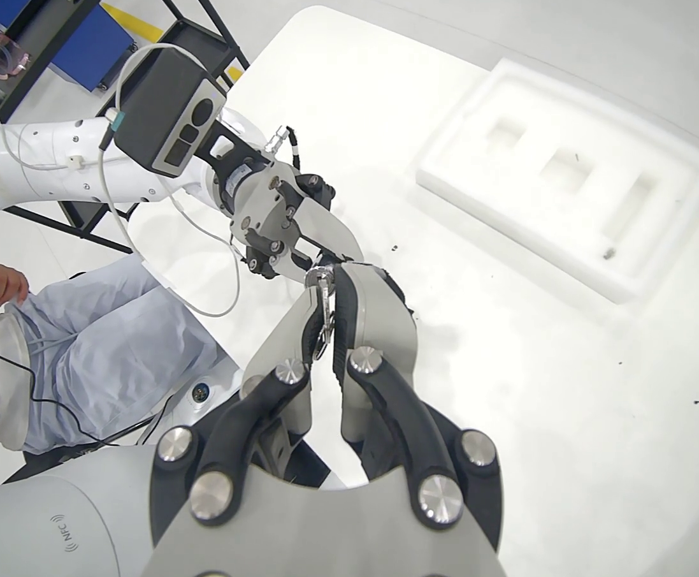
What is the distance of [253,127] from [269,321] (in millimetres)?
269

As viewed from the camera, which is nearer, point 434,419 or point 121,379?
point 434,419

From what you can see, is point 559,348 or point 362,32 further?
point 362,32

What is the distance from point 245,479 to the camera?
0.06 metres

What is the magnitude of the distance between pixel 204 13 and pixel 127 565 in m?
2.29

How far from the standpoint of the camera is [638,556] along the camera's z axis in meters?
0.31

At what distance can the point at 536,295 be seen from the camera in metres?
0.39

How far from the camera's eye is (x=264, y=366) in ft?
0.30

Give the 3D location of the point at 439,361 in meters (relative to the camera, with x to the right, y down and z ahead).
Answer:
(0.116, 0.095, 0.402)

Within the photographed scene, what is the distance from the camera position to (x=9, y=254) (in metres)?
1.61

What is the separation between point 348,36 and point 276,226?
0.51m

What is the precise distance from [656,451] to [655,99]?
124.5 centimetres

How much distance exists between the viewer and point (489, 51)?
1134 millimetres

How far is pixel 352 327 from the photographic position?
4.09 inches

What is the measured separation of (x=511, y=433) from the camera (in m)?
0.37

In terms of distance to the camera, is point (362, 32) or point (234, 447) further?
point (362, 32)

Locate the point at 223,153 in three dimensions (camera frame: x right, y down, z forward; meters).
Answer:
(-0.111, -0.118, 0.259)

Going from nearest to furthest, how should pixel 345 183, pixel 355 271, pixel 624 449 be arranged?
pixel 355 271
pixel 624 449
pixel 345 183

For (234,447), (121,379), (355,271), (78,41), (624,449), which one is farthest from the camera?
(78,41)

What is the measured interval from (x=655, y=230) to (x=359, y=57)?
510mm

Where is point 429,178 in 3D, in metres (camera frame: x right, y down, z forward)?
(0.108, -0.151, 0.417)

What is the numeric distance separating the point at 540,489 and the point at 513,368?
141 millimetres

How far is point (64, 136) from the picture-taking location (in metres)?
0.28
